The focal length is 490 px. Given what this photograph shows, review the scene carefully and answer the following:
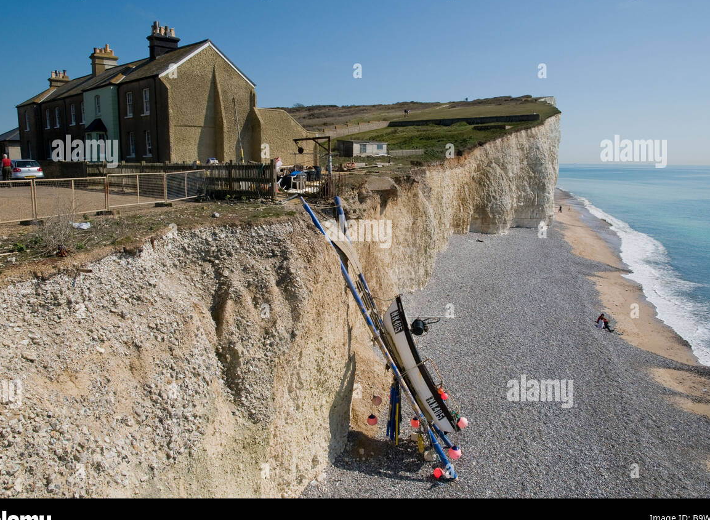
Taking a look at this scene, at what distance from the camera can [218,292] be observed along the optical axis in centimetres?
1163

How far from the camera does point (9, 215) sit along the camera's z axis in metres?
12.8

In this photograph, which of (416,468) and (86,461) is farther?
(416,468)

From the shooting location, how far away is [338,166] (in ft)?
93.6

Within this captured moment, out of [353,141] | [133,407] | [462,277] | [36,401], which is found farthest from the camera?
[353,141]

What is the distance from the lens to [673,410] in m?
18.2

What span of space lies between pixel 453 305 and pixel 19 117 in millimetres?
40298

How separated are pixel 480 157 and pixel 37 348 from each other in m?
38.9

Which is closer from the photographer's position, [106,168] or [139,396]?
[139,396]

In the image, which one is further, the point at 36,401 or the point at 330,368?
the point at 330,368

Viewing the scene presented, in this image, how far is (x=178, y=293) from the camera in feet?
35.4

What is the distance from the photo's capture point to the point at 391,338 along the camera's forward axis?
14.8 m

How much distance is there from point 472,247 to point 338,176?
67.1ft

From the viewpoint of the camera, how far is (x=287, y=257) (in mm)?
12849

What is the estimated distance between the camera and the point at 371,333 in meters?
15.6

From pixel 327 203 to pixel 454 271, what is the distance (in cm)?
1548

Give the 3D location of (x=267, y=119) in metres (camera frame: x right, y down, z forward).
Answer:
(-5.65, -9.12, 31.79)

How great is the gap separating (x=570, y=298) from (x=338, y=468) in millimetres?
20412

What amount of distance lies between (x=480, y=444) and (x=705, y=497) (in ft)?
20.3

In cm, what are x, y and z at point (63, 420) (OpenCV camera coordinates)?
(-465, 255, 785)

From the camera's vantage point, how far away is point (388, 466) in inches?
557

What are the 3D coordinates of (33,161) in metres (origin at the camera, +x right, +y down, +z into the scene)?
(-18.14, -5.56, 27.82)

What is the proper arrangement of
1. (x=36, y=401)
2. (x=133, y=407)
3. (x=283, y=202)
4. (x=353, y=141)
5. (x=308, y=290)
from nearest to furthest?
(x=36, y=401) → (x=133, y=407) → (x=308, y=290) → (x=283, y=202) → (x=353, y=141)
